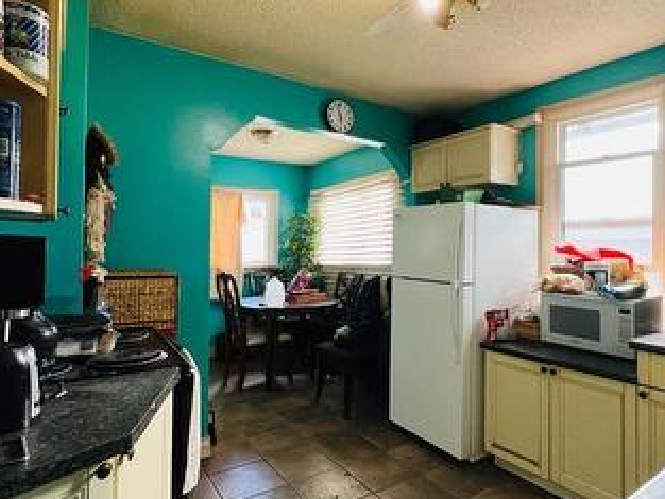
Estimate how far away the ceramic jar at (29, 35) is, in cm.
100.1
